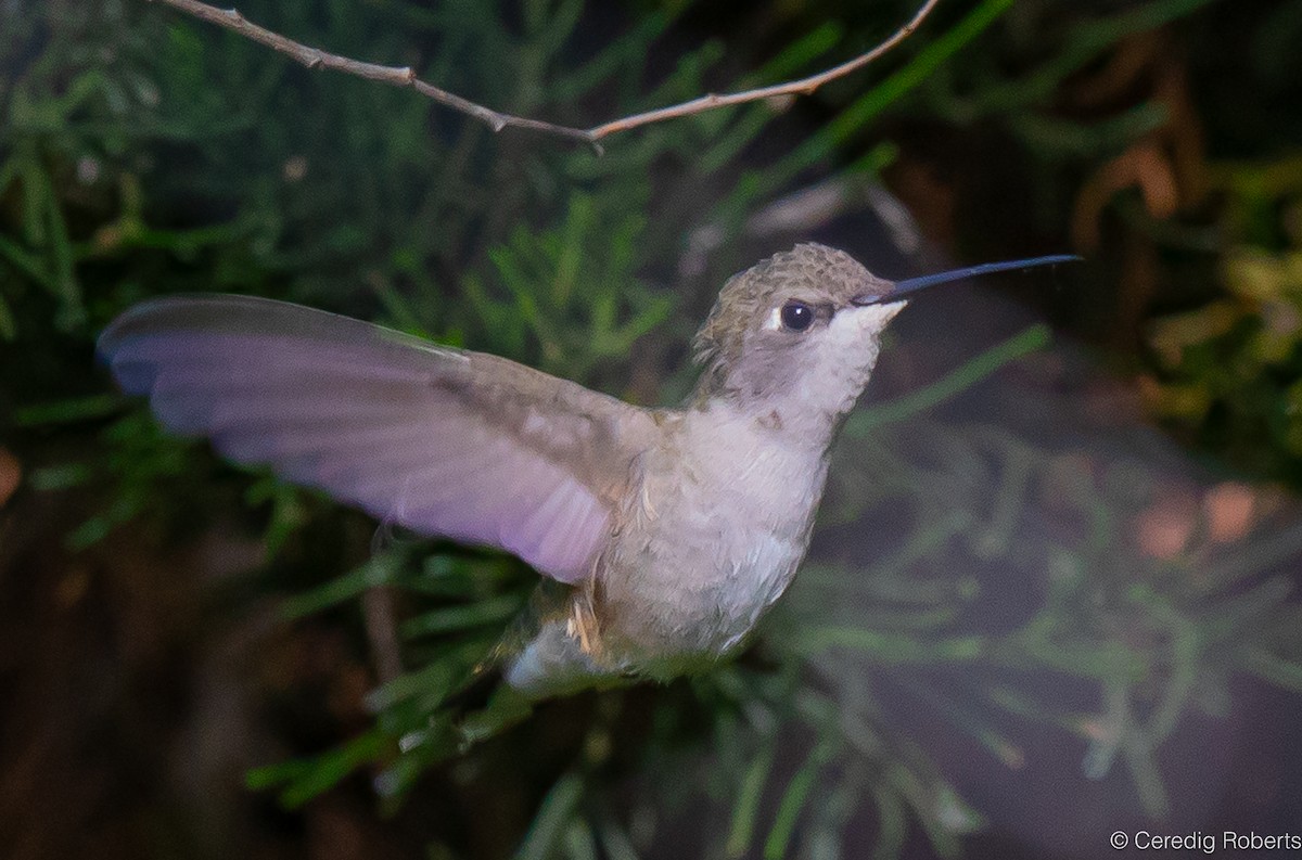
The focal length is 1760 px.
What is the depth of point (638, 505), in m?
0.150
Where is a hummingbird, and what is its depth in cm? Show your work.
Position in the image: (551, 447)
Edges: (122, 384), (825, 477)
Apparent size = √((825 − 122)² + (477 − 384)²) = 709 px
True size ≈ 5.8 cm
Distance = focal length × true size ÷ apparent size = 1760 × 5.8 ÷ 709 = 14.4 cm
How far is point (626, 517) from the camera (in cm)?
15.1
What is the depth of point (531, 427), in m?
0.145
